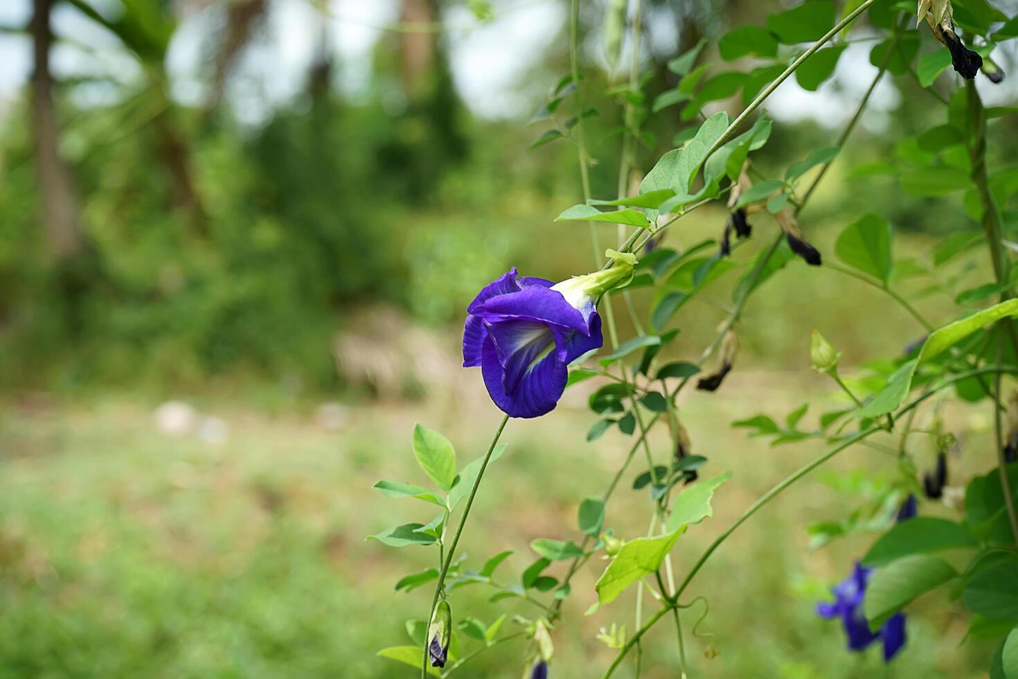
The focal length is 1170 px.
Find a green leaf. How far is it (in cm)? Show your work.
Pixel: (918, 540)
Opposite edges: (862, 558), (967, 529)
Size in the image = √((967 − 862)² + (558 − 529)²) = 109 px
Actual size ≈ 4.2 cm
Distance from the camera = focal length × actual size / size in the image = 1170 × 4.2 / 109 = 45.1 cm
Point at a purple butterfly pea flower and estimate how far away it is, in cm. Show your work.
Pixel: (537, 333)
Opposite edges: (485, 382), (618, 253)
Size in the image = √((618 − 485)² + (382 − 253)²) = 185 px
Actual size ≈ 4.8 cm
Distance from the camera = focal length × actual size / size in the image = 1170 × 4.8 / 185 = 30.4 cm
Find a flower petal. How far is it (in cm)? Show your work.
Pixel: (534, 308)
Opposite edges: (471, 305), (582, 314)
Size in the image = √((582 − 471)² + (314 − 305)²) = 111 px
Actual size ≈ 2.8 cm
Distance from the camera = focal length × actual size / size in the image = 1170 × 2.8 / 111 = 29.5 cm
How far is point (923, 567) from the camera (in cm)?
44.7
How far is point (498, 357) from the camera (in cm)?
30.3
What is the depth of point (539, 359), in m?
0.30
